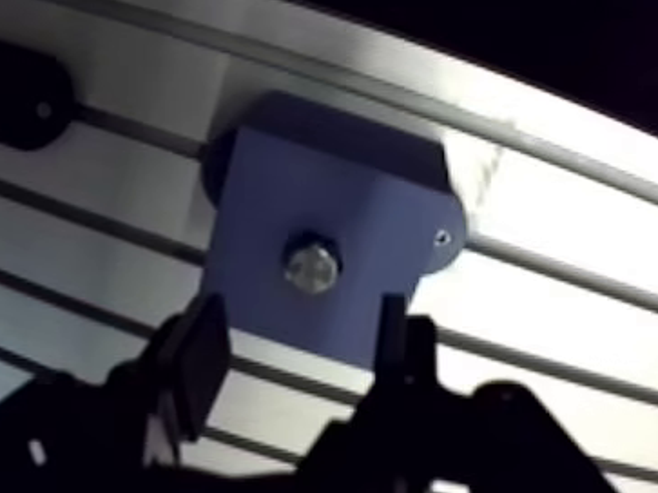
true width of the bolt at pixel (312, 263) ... 0.7 inches.
